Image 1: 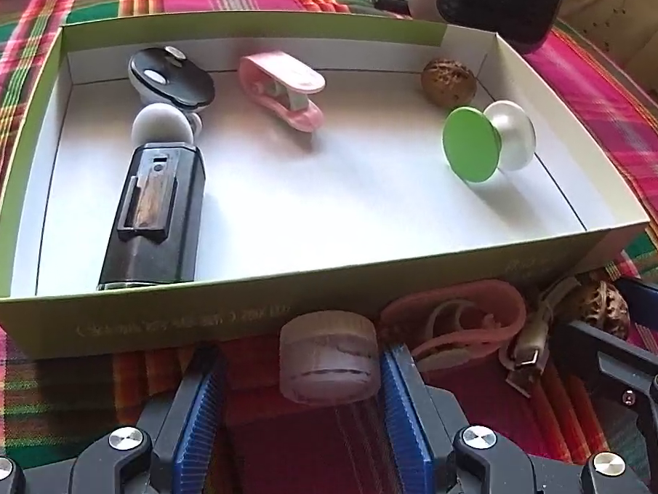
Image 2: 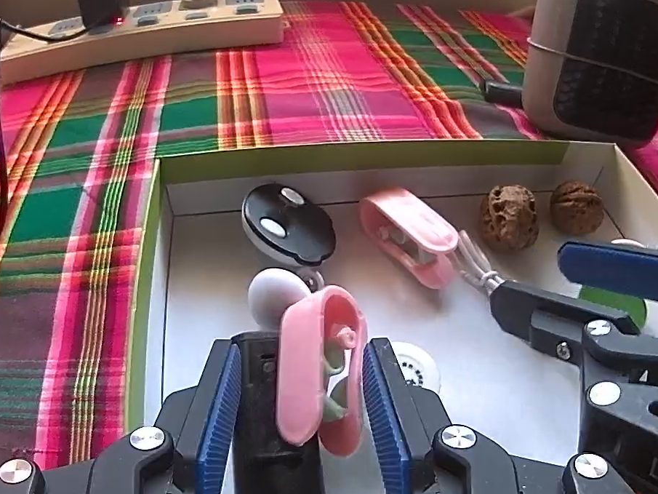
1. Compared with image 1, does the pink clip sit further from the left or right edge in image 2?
left
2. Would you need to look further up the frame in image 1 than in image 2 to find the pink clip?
yes
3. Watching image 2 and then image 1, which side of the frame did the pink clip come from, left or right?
right
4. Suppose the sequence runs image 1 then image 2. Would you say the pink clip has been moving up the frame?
no
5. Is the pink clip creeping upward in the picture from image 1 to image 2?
no
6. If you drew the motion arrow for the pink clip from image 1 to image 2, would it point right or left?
right
